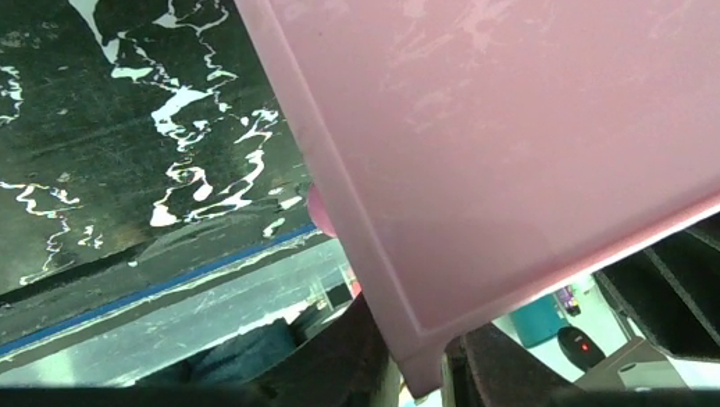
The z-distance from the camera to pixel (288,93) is 8.1 cm.
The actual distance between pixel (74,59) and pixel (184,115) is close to 4.1 cm.
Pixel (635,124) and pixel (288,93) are 4.6 cm apart.
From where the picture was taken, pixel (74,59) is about 11.4 cm away.
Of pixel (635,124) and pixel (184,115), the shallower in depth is pixel (635,124).
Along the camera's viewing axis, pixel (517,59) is 7.8 cm out.
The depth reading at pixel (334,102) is 8.0 cm.
